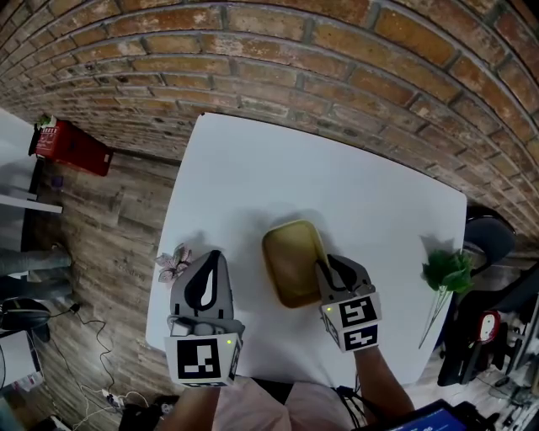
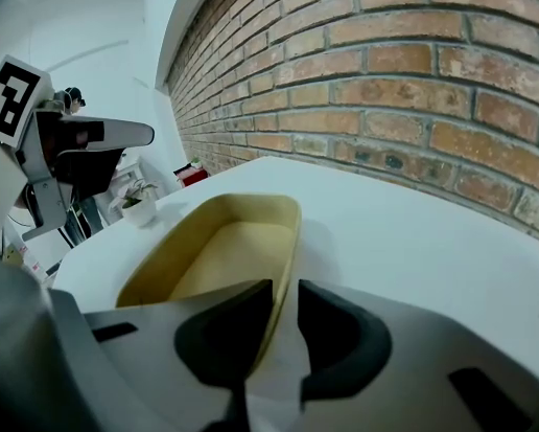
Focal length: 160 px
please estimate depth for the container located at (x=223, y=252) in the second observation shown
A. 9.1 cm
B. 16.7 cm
B
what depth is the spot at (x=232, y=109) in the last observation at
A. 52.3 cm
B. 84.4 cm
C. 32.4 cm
A
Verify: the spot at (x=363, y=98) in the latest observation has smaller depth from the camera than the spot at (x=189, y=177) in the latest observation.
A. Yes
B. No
A
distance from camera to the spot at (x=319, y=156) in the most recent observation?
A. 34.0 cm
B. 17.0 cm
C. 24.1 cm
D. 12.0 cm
A
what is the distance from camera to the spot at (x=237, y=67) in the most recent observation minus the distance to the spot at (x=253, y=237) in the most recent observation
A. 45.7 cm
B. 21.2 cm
B
